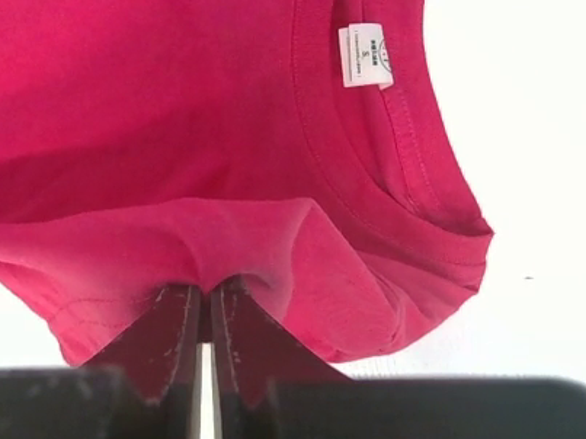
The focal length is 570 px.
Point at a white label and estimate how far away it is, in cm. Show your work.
Pixel: (365, 57)
Edges: (361, 24), (368, 85)
Apparent size = sqrt((368 - 361)^2 + (85 - 24)^2) = 61 px
Actual size ≈ 2.6 cm
Distance from the camera = focal length * actual size / apparent size = 570 * 2.6 / 61 = 24.3 cm
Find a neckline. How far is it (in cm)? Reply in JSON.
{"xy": [402, 175], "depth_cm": 26.9}
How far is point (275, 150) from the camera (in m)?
0.280
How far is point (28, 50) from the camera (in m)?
0.297
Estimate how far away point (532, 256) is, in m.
0.278
